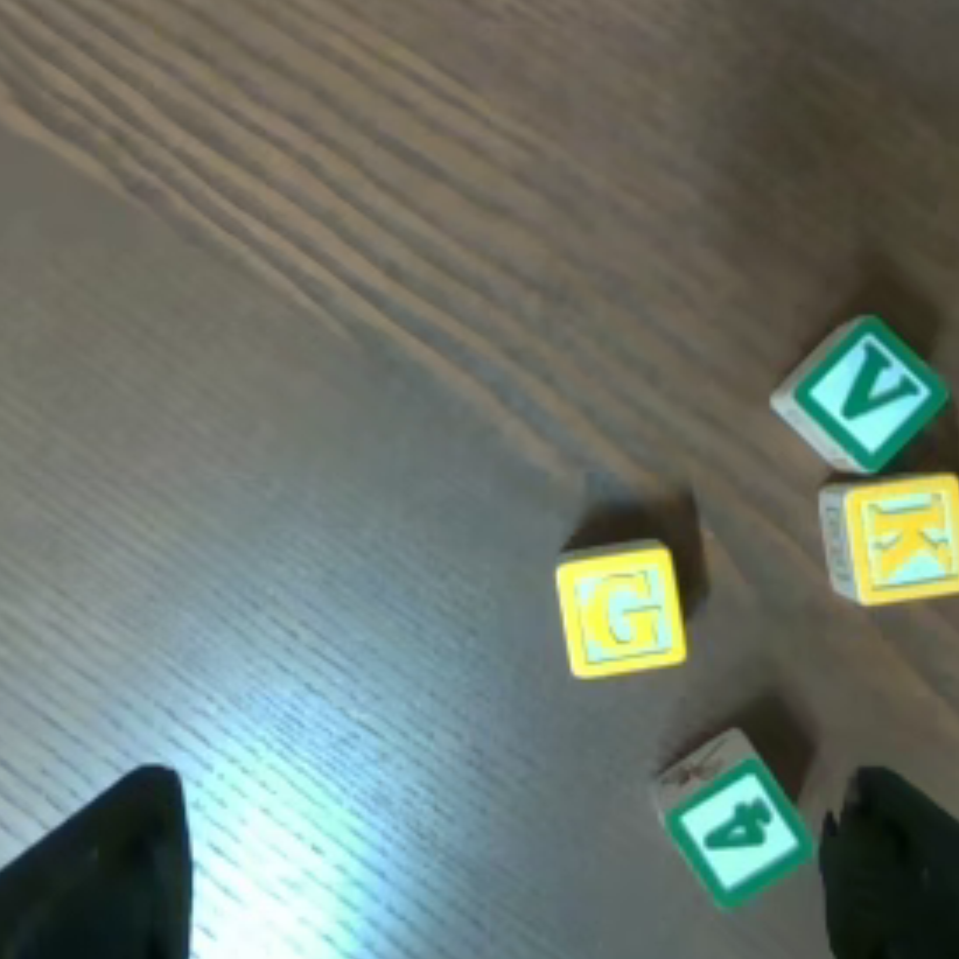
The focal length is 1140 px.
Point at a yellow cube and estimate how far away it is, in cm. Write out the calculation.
Pixel: (621, 614)
Edges: (610, 548), (631, 672)
Size in the image = √((631 − 610)² + (672 − 548)²) = 126 px
Physical size ≈ 3.2 cm
Distance from the camera = focal length × physical size / size in the image = 1140 × 3.2 / 126 = 29.0 cm
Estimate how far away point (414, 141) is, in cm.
32.9
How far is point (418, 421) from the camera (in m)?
0.33
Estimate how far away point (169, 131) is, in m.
0.33
